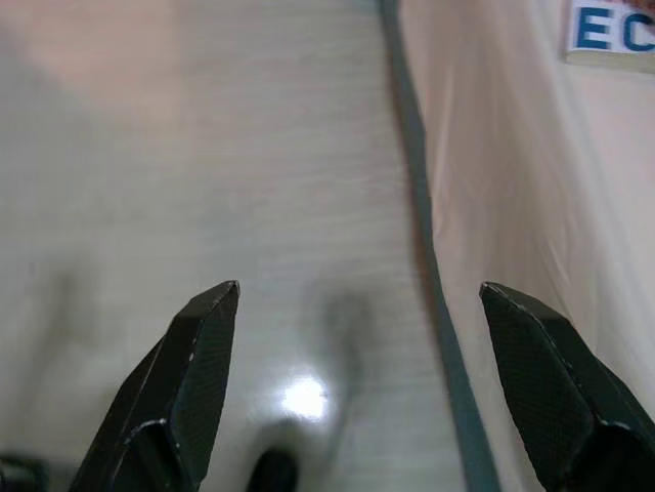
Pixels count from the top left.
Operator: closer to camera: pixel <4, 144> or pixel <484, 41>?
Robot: pixel <484, 41>
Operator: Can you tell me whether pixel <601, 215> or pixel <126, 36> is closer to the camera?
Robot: pixel <601, 215>
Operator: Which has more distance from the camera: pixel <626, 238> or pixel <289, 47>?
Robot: pixel <289, 47>
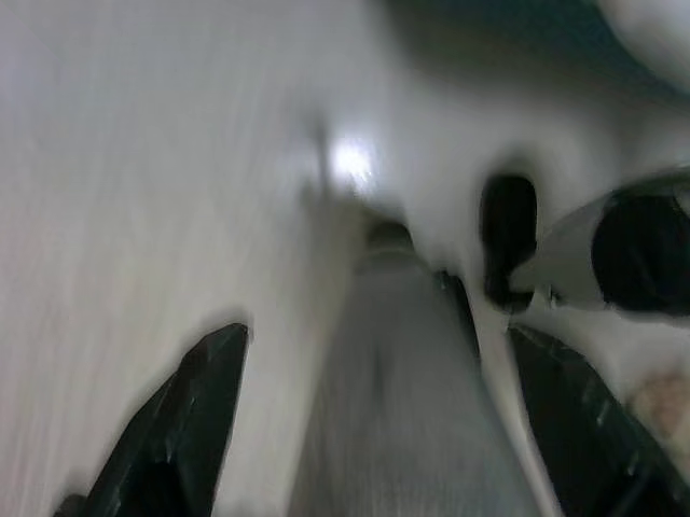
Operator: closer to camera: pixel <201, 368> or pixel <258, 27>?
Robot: pixel <201, 368>
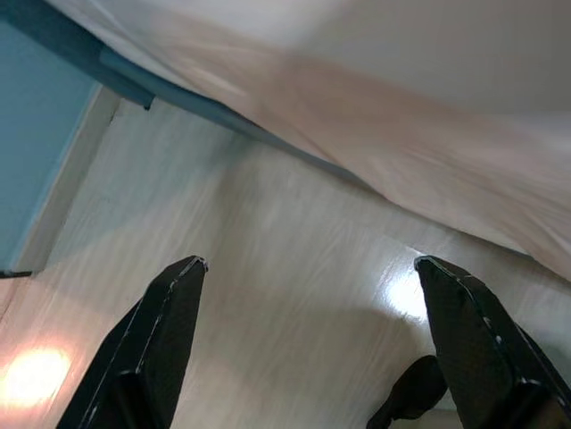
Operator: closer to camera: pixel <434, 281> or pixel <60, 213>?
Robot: pixel <434, 281>
